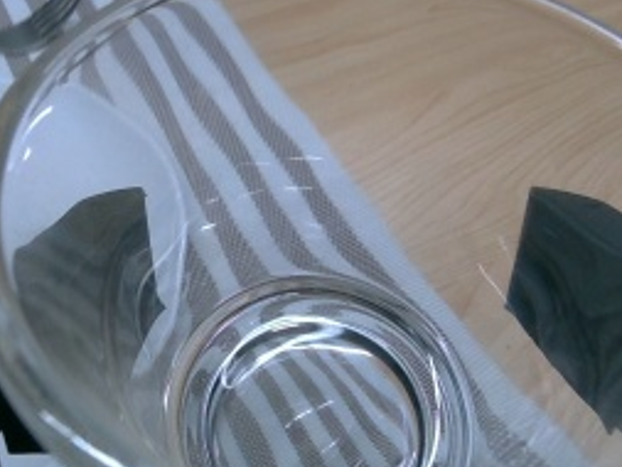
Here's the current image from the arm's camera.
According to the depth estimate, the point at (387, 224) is 24.3 centimeters from the camera.
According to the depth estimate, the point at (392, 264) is 23.1 centimeters from the camera.
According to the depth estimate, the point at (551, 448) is 19.5 centimeters from the camera.
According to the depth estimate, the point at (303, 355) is 20.1 centimeters from the camera.
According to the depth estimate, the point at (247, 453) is 18.1 centimeters from the camera.
